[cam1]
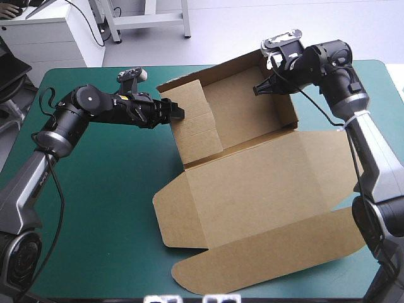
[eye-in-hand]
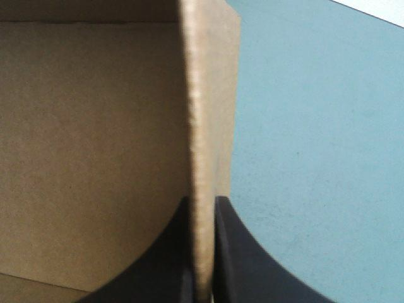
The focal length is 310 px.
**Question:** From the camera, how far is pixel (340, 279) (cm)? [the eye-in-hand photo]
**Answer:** 32.3

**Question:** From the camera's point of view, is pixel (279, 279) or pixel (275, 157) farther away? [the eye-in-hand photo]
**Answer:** pixel (275, 157)

